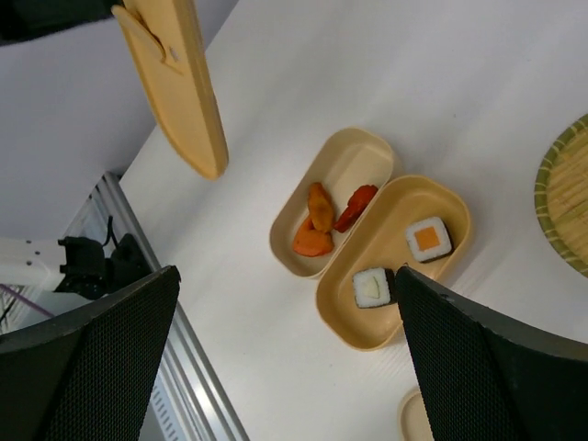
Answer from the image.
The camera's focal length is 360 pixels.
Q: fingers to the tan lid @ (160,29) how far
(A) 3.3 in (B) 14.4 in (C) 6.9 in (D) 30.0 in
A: (C) 6.9 in
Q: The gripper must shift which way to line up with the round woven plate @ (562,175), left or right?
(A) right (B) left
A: (A) right
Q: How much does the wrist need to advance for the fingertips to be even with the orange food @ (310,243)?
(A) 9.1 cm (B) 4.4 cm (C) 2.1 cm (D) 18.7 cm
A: (D) 18.7 cm
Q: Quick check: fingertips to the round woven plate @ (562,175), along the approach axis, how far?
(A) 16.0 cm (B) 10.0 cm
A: (A) 16.0 cm
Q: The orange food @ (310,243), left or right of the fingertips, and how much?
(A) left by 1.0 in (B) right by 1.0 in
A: (B) right by 1.0 in
